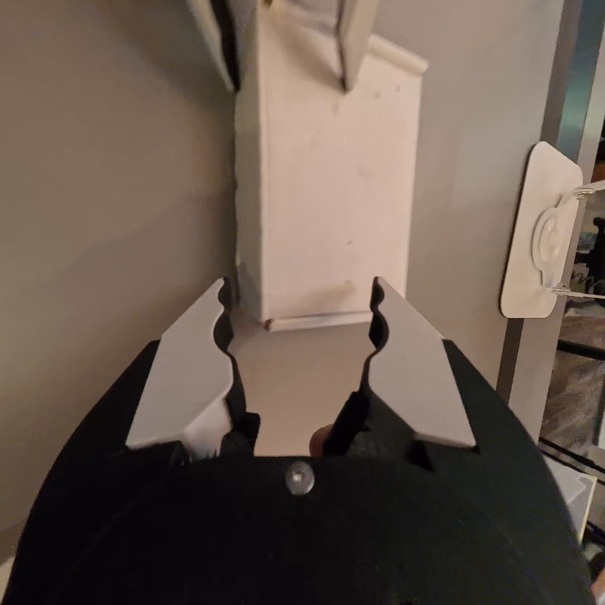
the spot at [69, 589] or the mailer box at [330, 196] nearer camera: the spot at [69, 589]
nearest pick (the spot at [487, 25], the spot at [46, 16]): the spot at [46, 16]
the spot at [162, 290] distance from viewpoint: 6.3 in
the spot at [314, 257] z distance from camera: 5.6 in
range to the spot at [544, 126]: 12.7 in
